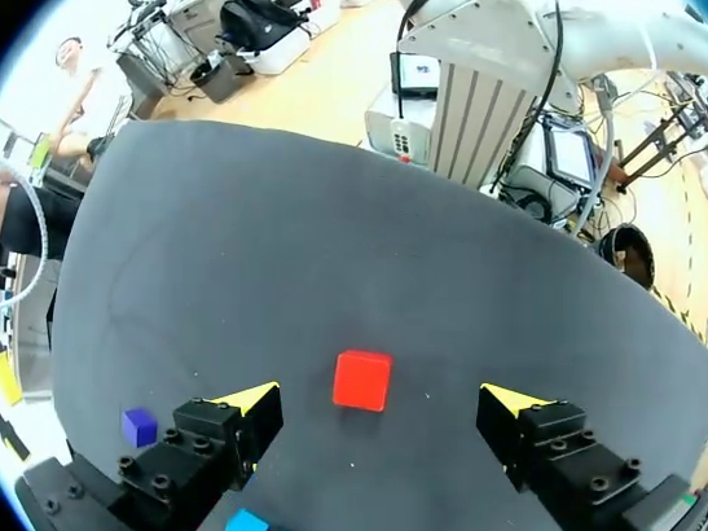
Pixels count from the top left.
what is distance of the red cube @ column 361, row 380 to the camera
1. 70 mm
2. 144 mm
2.
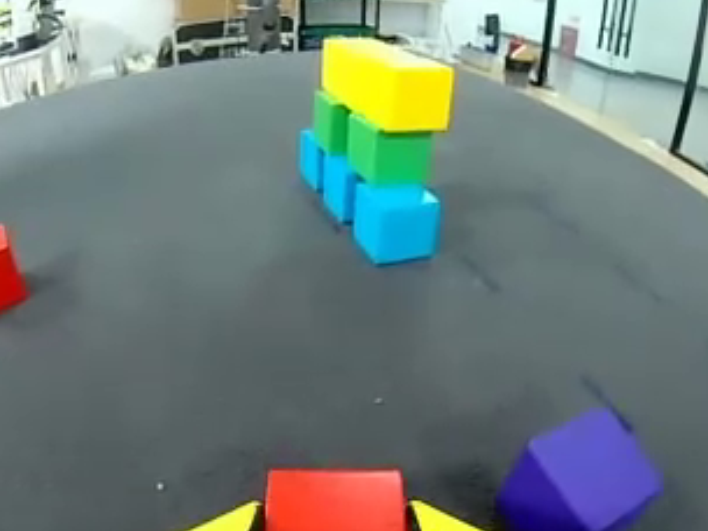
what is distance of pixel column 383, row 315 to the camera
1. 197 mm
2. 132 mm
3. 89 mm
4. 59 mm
1.
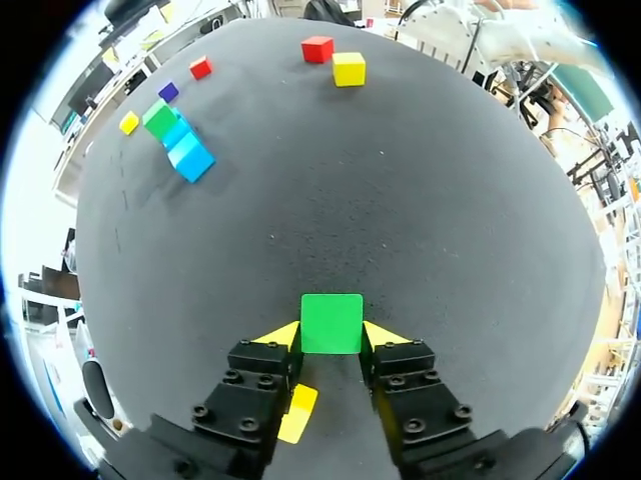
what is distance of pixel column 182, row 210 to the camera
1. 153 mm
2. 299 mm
1.
